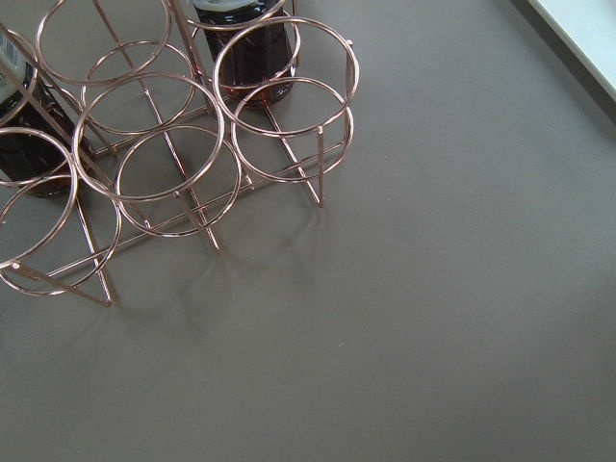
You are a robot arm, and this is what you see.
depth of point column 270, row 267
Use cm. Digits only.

34.7

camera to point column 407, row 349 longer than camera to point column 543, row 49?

No.

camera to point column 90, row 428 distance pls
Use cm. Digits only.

31.1

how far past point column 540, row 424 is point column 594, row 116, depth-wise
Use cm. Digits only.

8.1

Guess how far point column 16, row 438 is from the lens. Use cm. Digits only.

31.0

